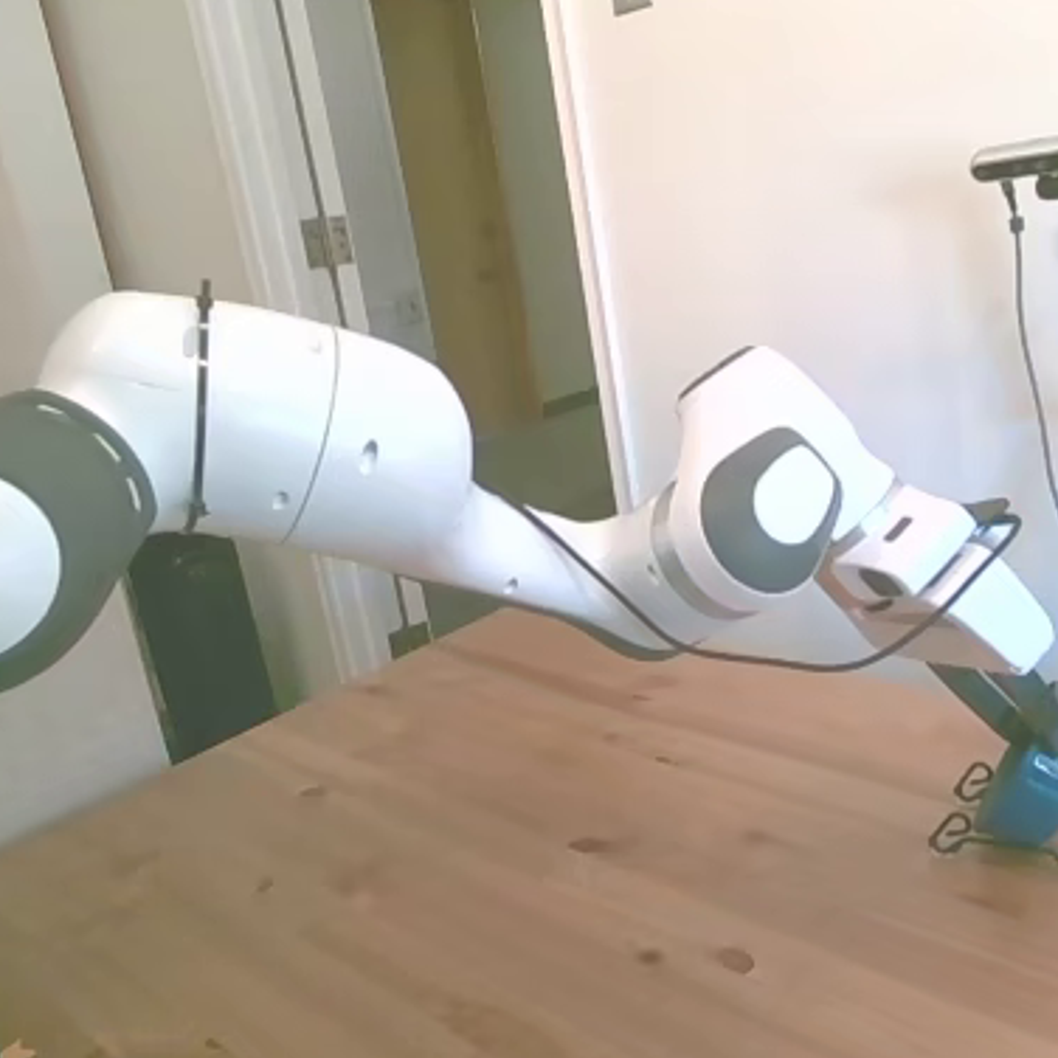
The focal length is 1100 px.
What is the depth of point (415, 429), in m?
0.50
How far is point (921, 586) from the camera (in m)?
0.65
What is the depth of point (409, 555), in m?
0.55
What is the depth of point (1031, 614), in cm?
64.9
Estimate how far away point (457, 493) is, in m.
0.53
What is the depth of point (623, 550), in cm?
67.3
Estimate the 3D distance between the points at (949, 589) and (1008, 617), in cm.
3.8
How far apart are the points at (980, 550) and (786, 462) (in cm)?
13.0
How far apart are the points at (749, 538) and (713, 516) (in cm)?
2.4
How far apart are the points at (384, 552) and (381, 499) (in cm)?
4.6
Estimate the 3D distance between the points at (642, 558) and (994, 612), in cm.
20.9
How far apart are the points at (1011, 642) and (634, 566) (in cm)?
22.7
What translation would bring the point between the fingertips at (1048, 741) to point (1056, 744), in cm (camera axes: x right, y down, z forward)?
-0.9, -0.8, -4.3
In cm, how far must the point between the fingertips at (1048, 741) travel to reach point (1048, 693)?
6.6
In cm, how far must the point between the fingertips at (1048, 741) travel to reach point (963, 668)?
7.4
